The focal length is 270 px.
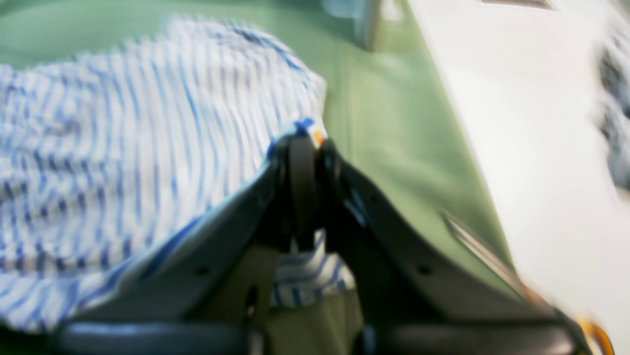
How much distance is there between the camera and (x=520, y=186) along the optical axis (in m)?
0.338

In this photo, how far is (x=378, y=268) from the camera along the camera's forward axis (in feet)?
0.228

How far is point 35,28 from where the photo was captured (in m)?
0.445

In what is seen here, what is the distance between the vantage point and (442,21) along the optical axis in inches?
21.38

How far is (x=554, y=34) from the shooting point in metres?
0.553

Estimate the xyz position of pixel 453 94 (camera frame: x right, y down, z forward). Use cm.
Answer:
(21.6, -13.0, 42.2)

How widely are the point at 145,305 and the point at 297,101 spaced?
35.6 cm

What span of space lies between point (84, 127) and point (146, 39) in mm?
205

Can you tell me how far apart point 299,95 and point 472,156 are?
0.797 feet

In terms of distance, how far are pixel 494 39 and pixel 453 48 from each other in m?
0.105

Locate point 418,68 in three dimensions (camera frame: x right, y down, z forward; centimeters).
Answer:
(16.6, -17.7, 43.5)

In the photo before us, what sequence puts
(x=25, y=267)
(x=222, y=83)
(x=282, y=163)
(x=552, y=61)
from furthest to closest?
(x=552, y=61), (x=222, y=83), (x=25, y=267), (x=282, y=163)

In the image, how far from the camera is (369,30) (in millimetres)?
435

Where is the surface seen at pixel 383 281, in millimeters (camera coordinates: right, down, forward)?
(17, 26, 67)

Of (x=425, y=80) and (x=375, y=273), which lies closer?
(x=375, y=273)

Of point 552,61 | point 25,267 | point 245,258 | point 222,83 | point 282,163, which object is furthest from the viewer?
point 552,61

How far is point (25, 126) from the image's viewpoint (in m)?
0.324

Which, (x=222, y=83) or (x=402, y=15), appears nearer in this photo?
(x=222, y=83)

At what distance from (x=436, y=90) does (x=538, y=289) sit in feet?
0.922

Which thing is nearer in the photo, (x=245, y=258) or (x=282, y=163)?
(x=245, y=258)

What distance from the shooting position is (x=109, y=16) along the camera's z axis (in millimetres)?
476

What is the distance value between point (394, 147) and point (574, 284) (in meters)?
0.237

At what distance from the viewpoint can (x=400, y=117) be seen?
38.4 cm
